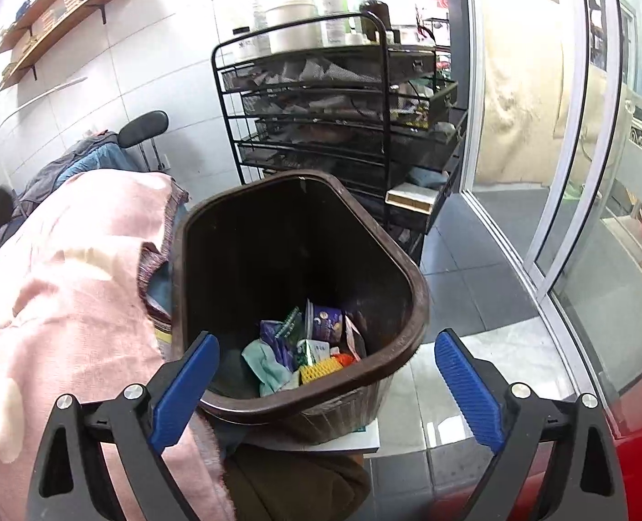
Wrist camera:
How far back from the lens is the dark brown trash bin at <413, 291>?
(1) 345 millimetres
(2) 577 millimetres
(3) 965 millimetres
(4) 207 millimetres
4
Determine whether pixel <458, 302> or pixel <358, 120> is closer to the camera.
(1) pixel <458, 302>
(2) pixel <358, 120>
2
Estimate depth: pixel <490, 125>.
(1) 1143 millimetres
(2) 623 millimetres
1
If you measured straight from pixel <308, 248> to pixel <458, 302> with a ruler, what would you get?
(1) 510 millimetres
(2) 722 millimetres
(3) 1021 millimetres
2
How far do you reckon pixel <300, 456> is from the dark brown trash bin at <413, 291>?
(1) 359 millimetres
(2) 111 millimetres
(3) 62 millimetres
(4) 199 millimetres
1
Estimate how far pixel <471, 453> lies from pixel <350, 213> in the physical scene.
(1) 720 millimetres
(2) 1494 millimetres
1
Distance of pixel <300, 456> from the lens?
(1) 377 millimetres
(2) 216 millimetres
1
